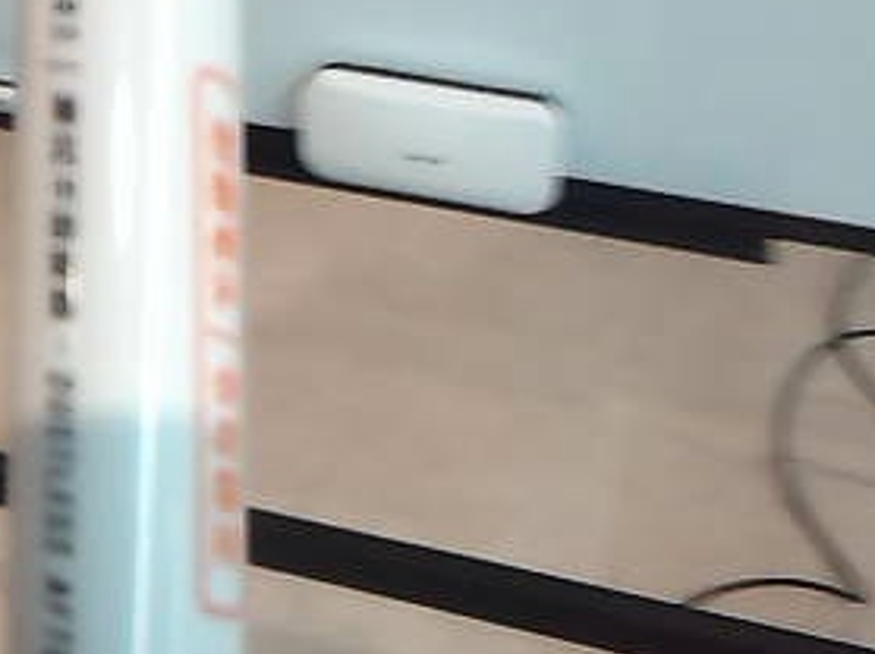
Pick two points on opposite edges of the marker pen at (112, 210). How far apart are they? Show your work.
Physical size: about 1.4 cm
Edges: (20, 210), (240, 210)
Size in the image = 240 - 20 = 220 px
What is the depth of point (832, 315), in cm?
161.0
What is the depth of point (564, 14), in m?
0.671
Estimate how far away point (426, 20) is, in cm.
69.5
